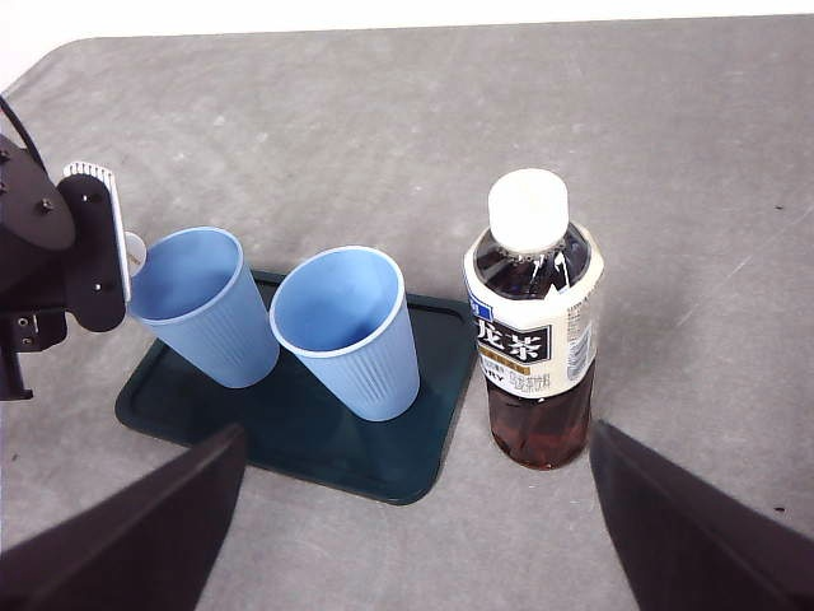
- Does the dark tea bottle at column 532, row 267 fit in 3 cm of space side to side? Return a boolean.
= false
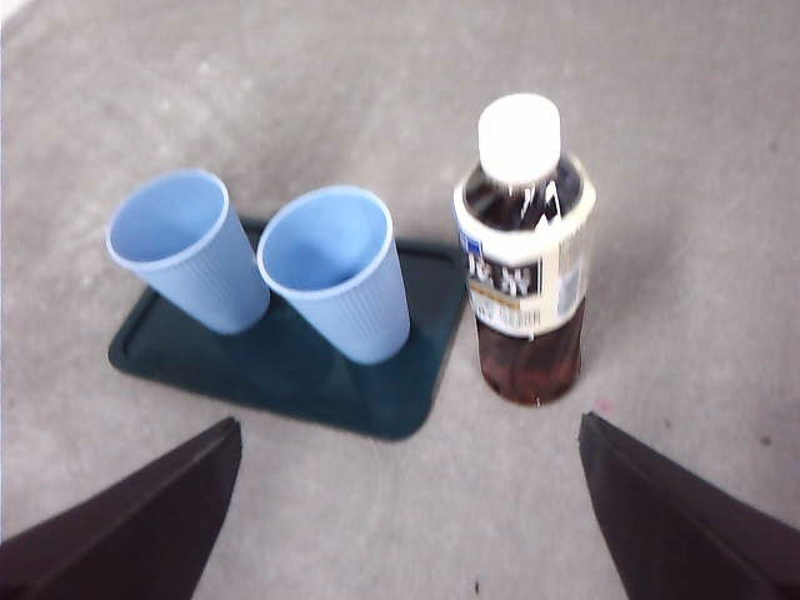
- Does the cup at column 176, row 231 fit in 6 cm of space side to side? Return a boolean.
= false
